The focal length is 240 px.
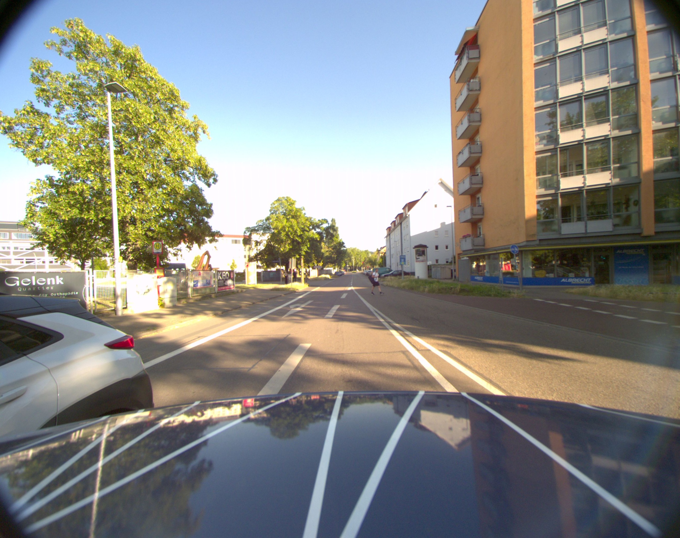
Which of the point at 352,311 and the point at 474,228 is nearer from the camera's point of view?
the point at 352,311

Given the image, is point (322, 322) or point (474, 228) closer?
point (322, 322)

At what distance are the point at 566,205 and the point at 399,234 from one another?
44.0 meters

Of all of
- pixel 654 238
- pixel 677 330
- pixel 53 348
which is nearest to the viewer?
pixel 53 348

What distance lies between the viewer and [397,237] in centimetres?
6157

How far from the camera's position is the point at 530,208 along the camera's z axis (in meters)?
15.1

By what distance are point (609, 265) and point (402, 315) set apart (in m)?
15.5

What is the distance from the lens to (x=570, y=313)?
867 cm

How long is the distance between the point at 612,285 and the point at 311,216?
23.2 metres

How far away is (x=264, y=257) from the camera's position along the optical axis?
43.2m

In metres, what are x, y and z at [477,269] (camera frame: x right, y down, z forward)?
(13.34, -0.18, 23.42)

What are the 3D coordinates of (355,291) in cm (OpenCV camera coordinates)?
(114, 159, 1873)

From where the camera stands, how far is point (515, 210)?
56.0ft

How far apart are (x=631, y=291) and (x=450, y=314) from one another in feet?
34.8

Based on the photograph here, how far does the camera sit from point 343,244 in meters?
62.7

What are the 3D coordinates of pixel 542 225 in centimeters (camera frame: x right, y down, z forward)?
(1353, -308, 1603)

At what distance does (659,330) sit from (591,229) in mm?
10792

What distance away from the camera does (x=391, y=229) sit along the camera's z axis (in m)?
76.4

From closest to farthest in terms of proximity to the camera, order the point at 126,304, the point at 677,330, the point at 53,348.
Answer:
the point at 53,348 < the point at 677,330 < the point at 126,304

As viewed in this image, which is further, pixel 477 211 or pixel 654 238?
pixel 477 211

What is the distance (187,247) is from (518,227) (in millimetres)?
23205

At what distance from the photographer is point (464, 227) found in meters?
25.1

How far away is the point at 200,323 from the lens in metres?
8.66
